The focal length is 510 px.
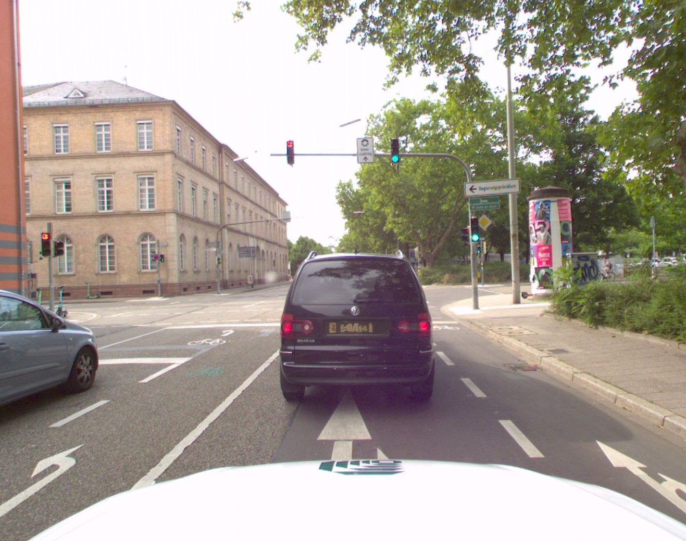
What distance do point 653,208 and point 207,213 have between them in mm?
38131

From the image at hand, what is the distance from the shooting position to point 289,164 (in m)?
17.6

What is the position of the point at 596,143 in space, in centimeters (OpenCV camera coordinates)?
(457, -226, 900)

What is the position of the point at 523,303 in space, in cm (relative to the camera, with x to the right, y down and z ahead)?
(643, 116, 1787)

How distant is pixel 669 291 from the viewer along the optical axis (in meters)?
7.87

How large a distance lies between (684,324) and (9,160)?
823 inches

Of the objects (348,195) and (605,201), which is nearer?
(605,201)

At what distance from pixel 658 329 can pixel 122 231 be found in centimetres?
3470

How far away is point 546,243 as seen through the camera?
1864cm

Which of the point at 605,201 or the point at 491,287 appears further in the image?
the point at 605,201

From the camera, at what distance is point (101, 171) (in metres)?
35.9

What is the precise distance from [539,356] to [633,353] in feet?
4.42

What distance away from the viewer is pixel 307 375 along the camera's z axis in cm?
519

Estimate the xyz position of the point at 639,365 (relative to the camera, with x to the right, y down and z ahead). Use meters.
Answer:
(4.08, 1.29, 6.86)

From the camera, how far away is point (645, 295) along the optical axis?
953cm

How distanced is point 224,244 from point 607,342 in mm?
42680

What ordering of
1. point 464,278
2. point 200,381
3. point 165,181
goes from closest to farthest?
1. point 200,381
2. point 165,181
3. point 464,278

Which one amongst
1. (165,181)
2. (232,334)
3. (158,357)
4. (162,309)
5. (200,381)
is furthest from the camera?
(165,181)

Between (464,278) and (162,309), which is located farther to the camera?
(464,278)

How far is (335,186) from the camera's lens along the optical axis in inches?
2440

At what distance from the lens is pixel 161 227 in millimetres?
35801

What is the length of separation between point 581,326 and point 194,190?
35.7 meters

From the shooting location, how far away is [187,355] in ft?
30.5
